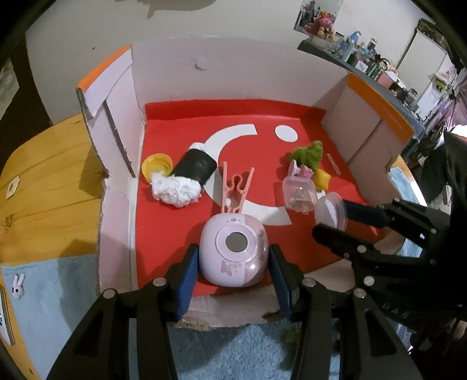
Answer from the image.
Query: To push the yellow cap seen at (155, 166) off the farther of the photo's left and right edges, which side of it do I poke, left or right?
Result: left
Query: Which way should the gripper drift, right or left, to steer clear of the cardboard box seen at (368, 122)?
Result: left
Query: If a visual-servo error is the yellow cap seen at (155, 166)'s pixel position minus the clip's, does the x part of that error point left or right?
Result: left
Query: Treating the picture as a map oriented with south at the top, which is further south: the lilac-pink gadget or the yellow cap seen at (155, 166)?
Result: the yellow cap
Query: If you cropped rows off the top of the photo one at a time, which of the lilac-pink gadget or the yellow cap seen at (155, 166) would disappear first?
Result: the yellow cap
